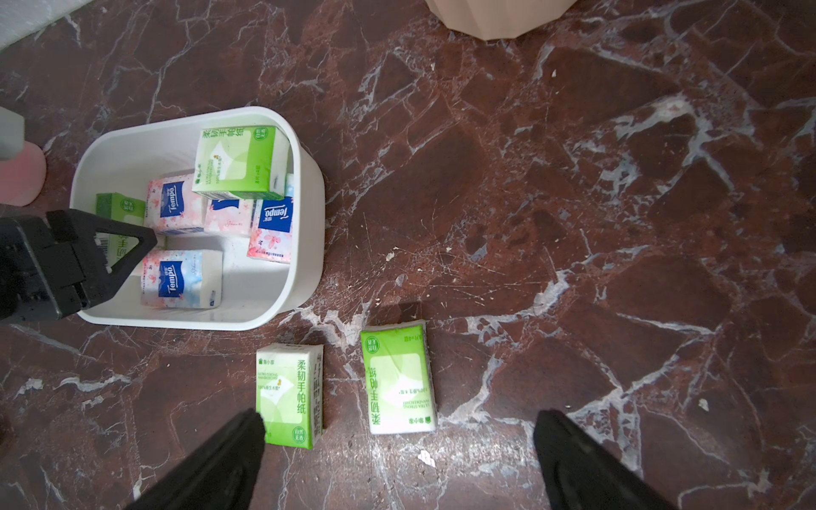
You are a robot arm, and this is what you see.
Question: What move in the gripper's own frame would carry the fingertips to the white storage box at (134, 154)? A rough figure will do.
Answer: left 0.27 m, up 0.04 m, forward 0.24 m

Question: How far from the camera would you say the green packet at (395, 349) is? A rough figure will do.
Answer: approx. 0.22 m

